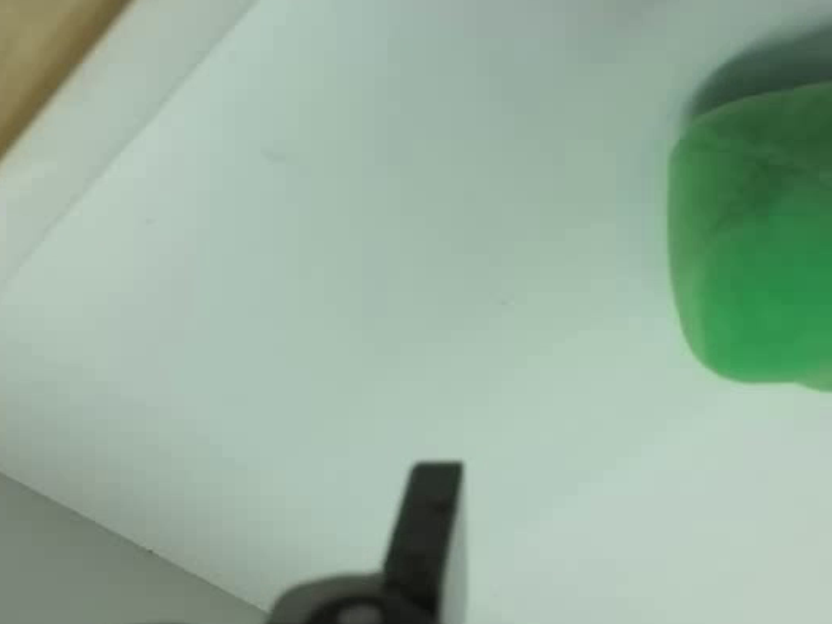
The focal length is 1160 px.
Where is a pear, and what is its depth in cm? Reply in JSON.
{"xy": [818, 238], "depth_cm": 22.4}
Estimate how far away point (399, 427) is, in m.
0.33
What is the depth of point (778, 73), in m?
0.26
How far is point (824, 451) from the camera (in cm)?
34.2
